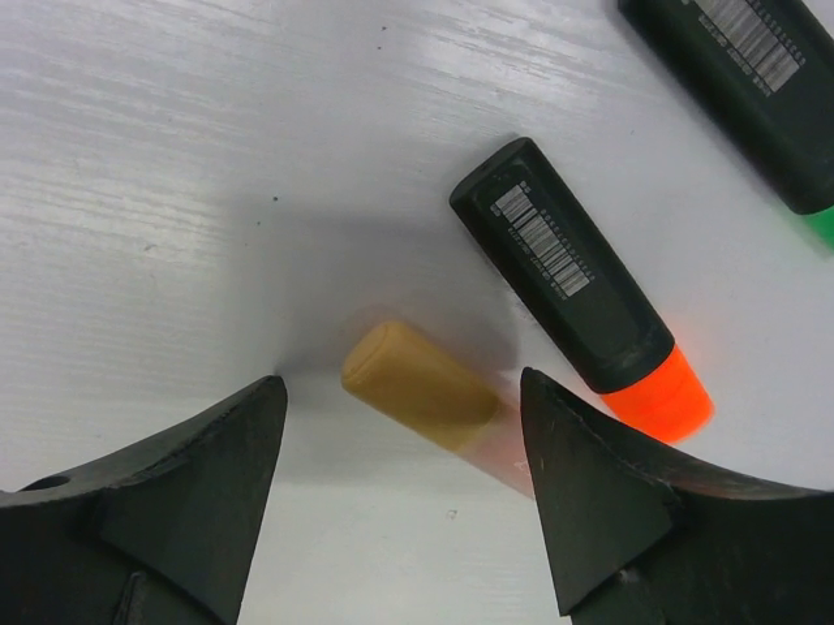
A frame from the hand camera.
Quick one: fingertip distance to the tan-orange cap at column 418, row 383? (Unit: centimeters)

Around 1.5cm, I'd say.

